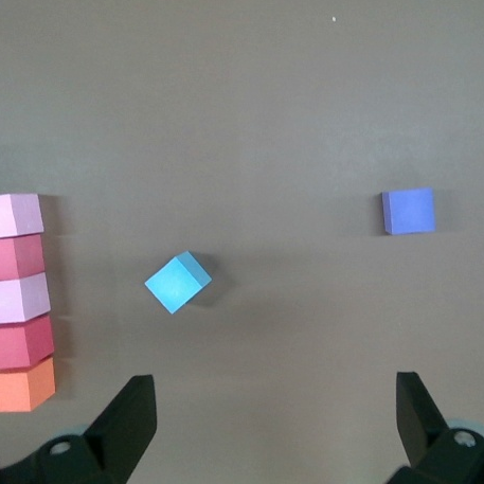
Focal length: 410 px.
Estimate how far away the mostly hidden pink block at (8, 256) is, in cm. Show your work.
Physical size ≈ 5.8 cm
Opposite edges: (7, 238), (11, 278)
Size in the image = √((11 − 7)² + (278 − 238)²) = 40 px
Distance from the camera = focal length × physical size ÷ size in the image = 410 × 5.8 ÷ 40 = 59.5 cm
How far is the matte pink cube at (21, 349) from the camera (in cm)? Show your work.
Physical size ≈ 6.5 cm
Opposite edges: (15, 324), (25, 366)
Size in the image = √((25 − 15)² + (366 − 324)²) = 43 px
Distance from the camera = focal length × physical size ÷ size in the image = 410 × 6.5 ÷ 43 = 62.0 cm
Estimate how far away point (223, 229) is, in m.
0.630
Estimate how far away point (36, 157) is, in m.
0.628
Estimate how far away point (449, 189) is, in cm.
61.5
